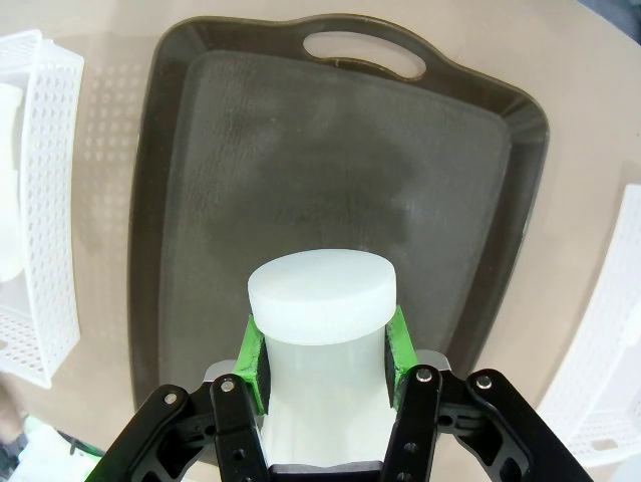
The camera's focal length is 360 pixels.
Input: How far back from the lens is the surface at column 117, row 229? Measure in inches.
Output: 10.7 in
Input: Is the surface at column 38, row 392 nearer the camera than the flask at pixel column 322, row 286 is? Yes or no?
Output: no
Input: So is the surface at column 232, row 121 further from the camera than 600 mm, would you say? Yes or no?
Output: no
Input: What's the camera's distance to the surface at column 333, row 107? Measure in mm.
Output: 245 mm
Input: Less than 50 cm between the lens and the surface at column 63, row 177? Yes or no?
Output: yes
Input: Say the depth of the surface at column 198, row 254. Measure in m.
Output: 0.274 m
